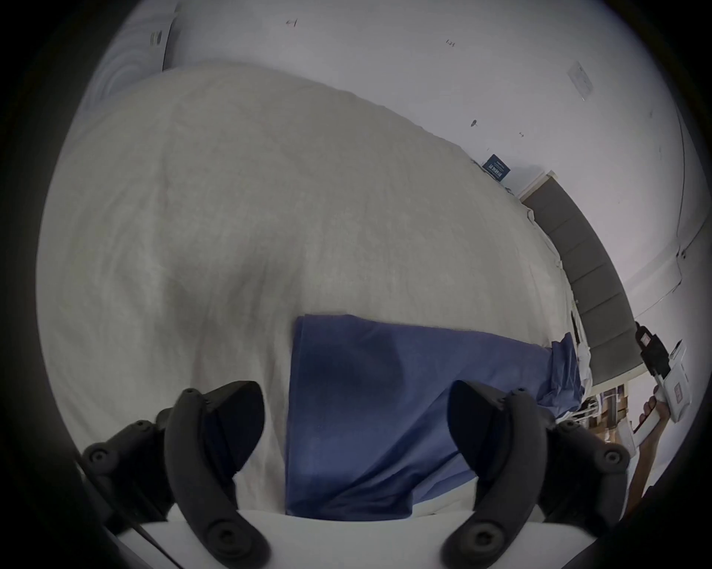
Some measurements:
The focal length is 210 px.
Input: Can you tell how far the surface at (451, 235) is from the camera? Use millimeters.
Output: 309 mm or so.
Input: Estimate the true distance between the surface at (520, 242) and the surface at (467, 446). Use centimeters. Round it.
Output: Around 68 cm.
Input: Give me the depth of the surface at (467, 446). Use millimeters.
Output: 65 mm, roughly.
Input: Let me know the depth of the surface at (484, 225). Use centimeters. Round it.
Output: That's 42 cm.
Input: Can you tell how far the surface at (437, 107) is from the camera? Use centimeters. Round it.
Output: Its depth is about 72 cm.
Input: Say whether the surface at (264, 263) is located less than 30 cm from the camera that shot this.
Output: Yes.
